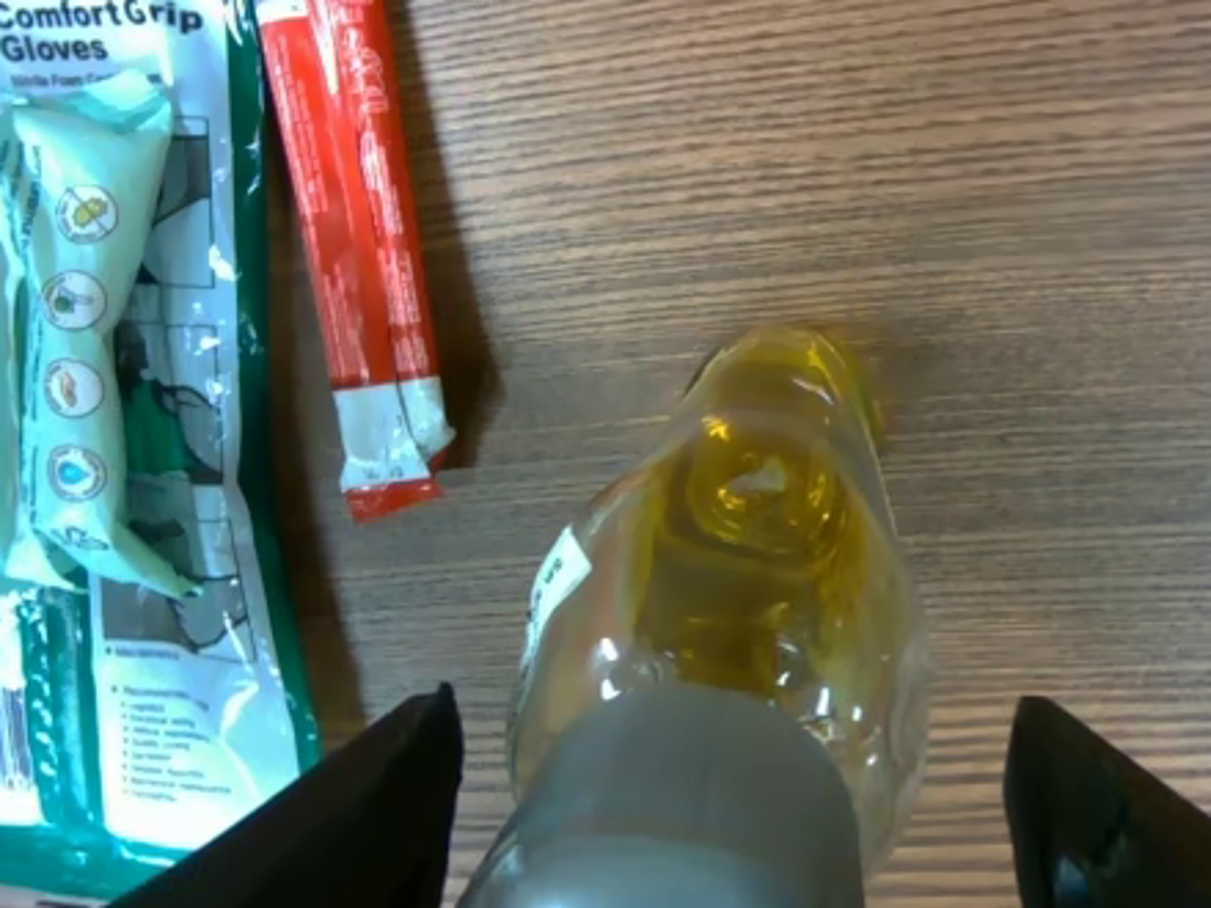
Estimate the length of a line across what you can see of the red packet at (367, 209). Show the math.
True size ≈ 2.6 cm
Edge pixels: (301, 219), (410, 203)
Size in the image = √((410 − 301)² + (219 − 203)²) = 110 px
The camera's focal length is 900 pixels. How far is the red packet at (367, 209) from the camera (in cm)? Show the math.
Depth = focal length × true size ÷ size in the image = 900 × 2.6 ÷ 110 = 21.3 cm
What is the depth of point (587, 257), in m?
0.212
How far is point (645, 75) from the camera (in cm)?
20.1
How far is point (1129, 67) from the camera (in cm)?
18.9
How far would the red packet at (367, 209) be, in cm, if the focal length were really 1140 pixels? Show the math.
Depth = focal length × true size ÷ size in the image = 1140 × 2.6 ÷ 110 = 26.9 cm
